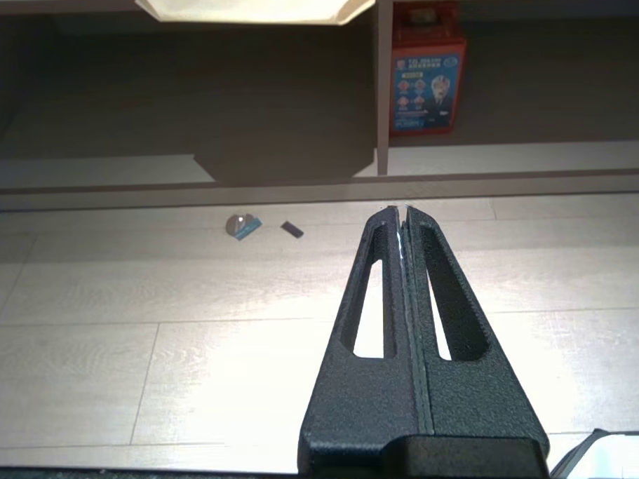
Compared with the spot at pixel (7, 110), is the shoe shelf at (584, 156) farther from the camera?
no
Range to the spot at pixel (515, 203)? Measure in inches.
34.8
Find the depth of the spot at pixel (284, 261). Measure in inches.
33.9
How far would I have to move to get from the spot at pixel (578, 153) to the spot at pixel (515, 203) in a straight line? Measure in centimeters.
15.0
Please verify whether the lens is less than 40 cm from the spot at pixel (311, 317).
no
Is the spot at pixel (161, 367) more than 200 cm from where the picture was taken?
no
